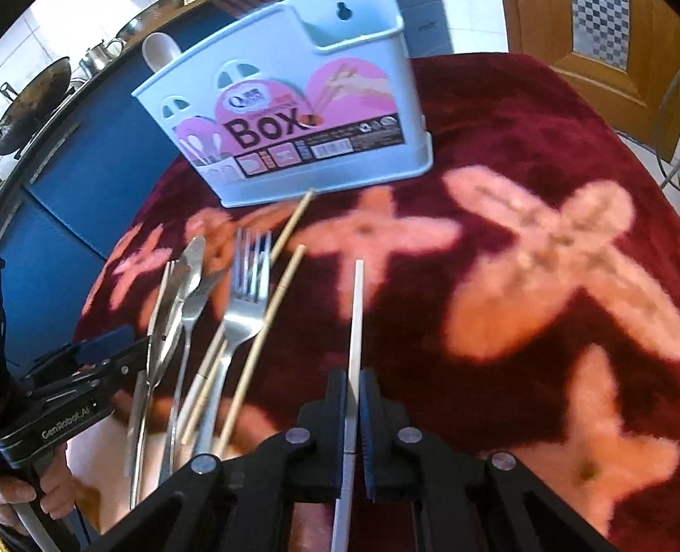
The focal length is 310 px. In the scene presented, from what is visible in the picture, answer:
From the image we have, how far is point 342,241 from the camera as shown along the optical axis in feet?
0.600

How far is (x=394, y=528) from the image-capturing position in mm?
89

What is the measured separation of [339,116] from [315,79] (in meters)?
0.029

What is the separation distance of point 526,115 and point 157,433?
37.8cm

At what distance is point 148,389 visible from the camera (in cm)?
16.7

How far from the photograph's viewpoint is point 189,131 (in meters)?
0.189

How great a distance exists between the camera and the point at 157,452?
14.1 cm

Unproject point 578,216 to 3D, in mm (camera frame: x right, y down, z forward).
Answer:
(144, -40, 142)

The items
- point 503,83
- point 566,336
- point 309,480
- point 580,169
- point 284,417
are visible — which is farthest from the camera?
point 503,83

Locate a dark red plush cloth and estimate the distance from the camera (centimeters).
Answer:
[523, 153], 18.4 centimeters

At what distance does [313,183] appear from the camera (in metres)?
0.221

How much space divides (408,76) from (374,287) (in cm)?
12.7

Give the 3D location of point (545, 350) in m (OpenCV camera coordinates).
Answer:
(0.088, 0.030, 0.107)

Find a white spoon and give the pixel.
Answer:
[160, 50]

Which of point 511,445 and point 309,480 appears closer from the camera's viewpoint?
point 309,480

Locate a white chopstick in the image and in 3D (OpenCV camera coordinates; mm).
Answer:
[356, 322], at (7, 20, 133)

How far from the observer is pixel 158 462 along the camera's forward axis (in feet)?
0.447

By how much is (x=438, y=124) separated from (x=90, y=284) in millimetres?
746

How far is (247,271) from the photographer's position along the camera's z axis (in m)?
0.187

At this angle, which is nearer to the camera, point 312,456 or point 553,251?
point 312,456
